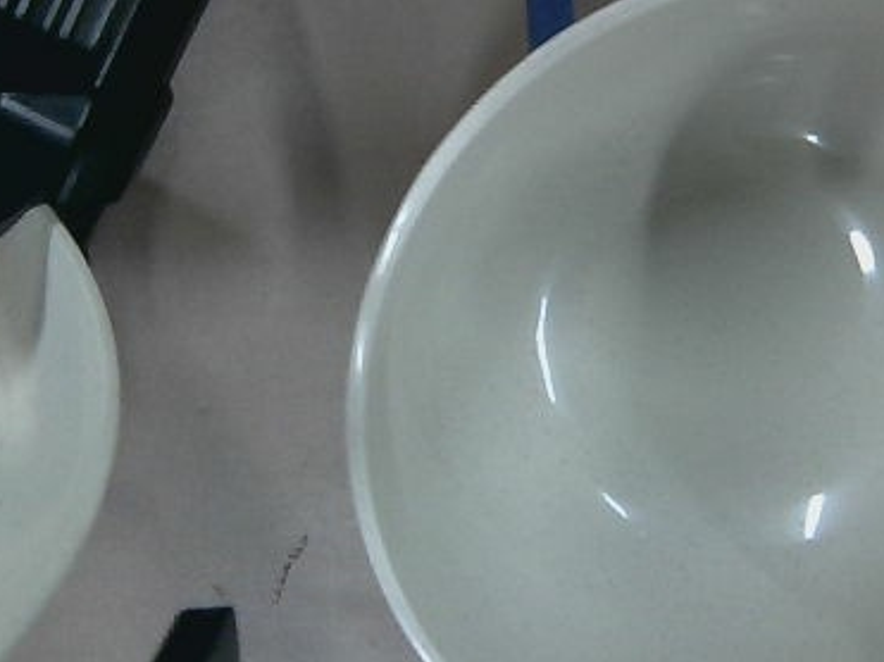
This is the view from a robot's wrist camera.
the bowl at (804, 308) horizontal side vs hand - Right.
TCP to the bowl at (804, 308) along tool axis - 9.0cm.
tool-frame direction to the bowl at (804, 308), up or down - Up.
